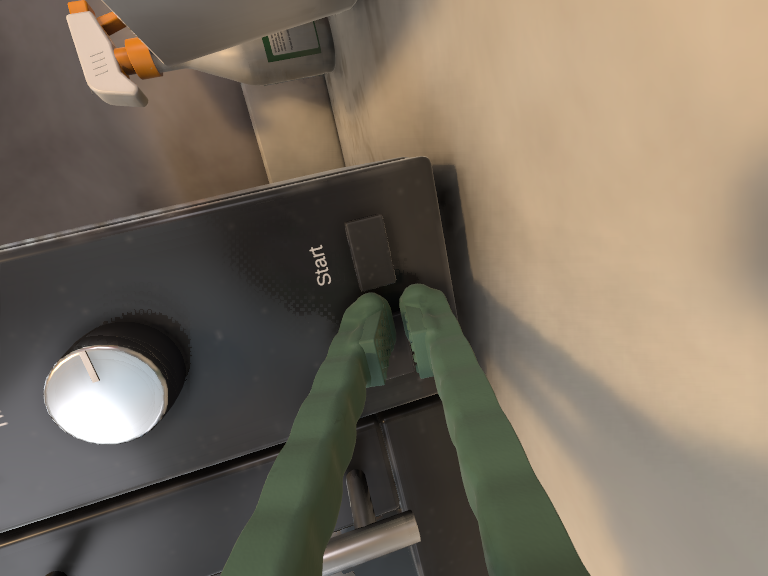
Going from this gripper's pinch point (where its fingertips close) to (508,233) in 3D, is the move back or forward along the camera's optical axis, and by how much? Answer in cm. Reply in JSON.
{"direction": "back", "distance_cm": 2.0}

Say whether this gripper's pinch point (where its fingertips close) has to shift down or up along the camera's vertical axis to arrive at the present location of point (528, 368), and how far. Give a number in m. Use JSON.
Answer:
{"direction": "down", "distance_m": 0.020}

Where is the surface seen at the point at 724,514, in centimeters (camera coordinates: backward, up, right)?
(-9.0, -5.0, 7.5)

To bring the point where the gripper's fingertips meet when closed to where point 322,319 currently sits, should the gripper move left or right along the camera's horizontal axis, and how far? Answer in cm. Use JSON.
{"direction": "left", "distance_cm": 3.2}

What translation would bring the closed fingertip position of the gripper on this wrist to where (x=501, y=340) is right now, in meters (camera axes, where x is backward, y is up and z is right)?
(-0.013, -0.011, 0.048)

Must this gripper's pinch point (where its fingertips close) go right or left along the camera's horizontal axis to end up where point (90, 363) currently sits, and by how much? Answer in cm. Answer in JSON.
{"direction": "left", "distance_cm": 10.5}

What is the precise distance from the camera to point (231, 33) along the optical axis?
0.244 meters

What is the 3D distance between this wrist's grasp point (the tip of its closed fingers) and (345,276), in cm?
2.8

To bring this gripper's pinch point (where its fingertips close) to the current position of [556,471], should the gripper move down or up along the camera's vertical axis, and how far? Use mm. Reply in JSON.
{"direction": "down", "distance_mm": 62}

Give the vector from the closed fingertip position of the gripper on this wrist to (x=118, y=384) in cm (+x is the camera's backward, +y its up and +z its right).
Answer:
(3.0, -2.1, -9.9)

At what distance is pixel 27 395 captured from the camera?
6.23 inches

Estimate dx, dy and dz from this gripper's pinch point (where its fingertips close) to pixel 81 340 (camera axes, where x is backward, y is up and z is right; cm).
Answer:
(2.7, -0.6, -11.4)

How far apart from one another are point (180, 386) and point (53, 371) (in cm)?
4.0

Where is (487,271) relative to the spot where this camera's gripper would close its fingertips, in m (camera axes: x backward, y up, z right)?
(-0.008, 0.020, 0.040)

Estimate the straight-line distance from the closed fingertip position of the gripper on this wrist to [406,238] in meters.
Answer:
0.034

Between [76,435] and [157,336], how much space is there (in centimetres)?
4.2

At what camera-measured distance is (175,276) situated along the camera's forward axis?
0.159m

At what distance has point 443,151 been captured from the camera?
0.635ft

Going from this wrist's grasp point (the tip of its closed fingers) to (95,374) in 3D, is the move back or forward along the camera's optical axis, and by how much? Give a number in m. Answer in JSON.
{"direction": "back", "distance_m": 0.034}

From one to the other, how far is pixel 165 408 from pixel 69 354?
36 millimetres
